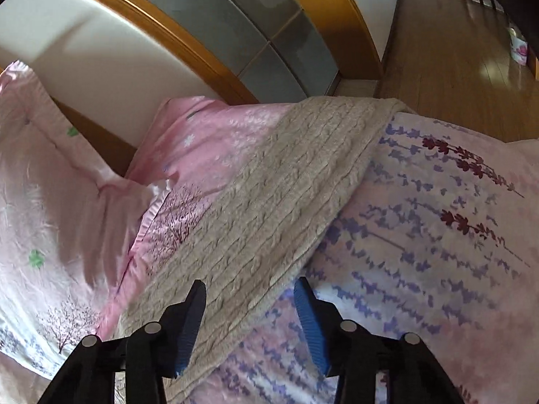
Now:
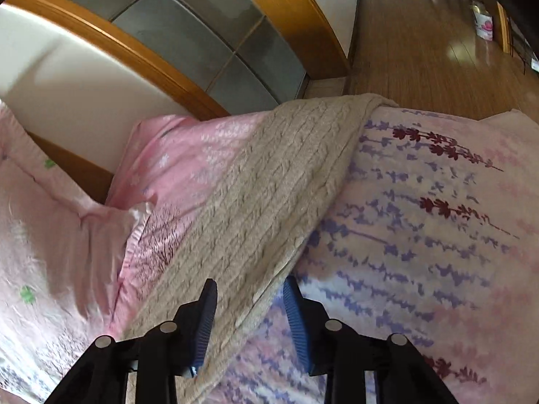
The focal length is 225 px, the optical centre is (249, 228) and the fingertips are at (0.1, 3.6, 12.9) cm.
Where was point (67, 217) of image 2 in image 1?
[85, 186]
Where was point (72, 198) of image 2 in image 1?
[92, 168]
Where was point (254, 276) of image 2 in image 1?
[271, 259]
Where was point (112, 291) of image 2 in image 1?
[122, 263]
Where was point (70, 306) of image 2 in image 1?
[78, 274]
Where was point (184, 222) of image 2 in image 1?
[204, 203]
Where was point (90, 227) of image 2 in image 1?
[107, 198]
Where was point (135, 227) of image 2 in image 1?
[153, 202]
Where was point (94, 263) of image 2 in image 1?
[107, 234]
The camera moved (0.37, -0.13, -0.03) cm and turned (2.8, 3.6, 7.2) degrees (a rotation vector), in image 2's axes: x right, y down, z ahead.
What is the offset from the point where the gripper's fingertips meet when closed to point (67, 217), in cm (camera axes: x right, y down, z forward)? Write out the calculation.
Same point in image 1: (85, 186)
Lens distortion: too large to triangulate
Depth ~ 21.5 cm
Right of the camera ~ -23.2 cm
Down from the camera ~ -1.4 cm
Offset = (right, down, depth) - fingertips = (-23.2, -1.4, 21.5) - (0.1, 3.6, 12.9) = (-23.3, -5.0, 8.6) cm
Would closing now pinch that exact spot? no
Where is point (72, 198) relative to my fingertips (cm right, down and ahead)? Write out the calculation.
Same point in image 1: (92, 168)
Lens distortion: too large to triangulate
Depth ~ 22.0 cm
Right of the camera ~ -22.7 cm
Down from the camera ~ -3.8 cm
Offset = (right, down, depth) - fingertips = (-22.7, -3.8, 22.0) - (0.1, 3.6, 12.9) = (-22.8, -7.4, 9.1) cm
Would closing now pinch that exact spot? no
